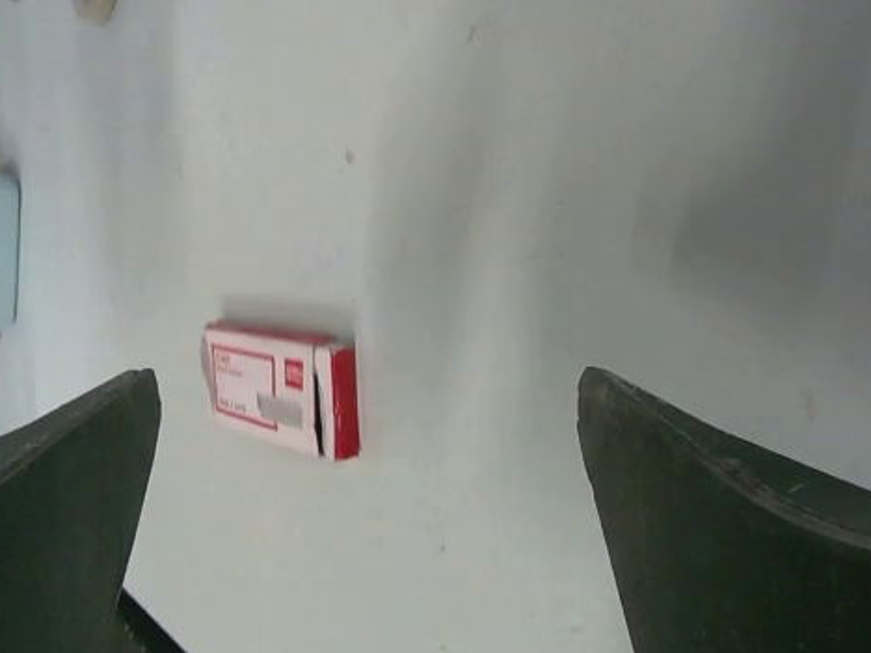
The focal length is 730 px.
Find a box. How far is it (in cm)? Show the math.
Pixel: (281, 386)
Edges: (274, 442), (290, 332)
Size in the image = √((290 − 274)² + (442 − 332)²) = 111 px
True size ≈ 4.0 cm
Depth = focal length × true size ÷ size in the image = 730 × 4.0 ÷ 111 = 26.3 cm
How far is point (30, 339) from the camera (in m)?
0.46
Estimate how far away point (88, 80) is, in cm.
35.3
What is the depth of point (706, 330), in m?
0.15
